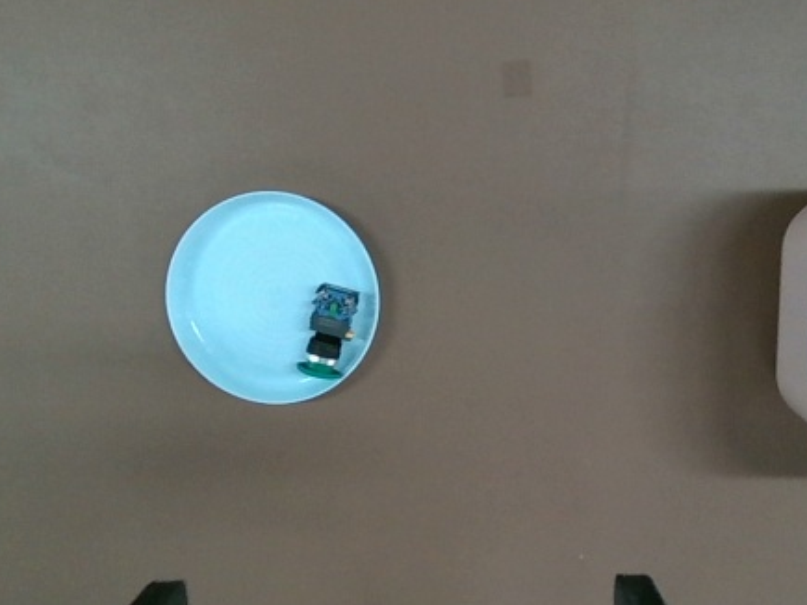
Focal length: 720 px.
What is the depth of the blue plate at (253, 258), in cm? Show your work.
Physical size ≈ 18.5 cm
Edge pixels: (224, 201), (320, 394)
Size in the image = √((320 − 224)² + (394 − 201)²) = 216 px
Depth = focal length × physical size / size in the image = 720 × 18.5 / 216 = 61.7 cm
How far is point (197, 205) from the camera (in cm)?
62.6
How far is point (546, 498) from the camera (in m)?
0.656
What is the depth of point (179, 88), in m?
0.612
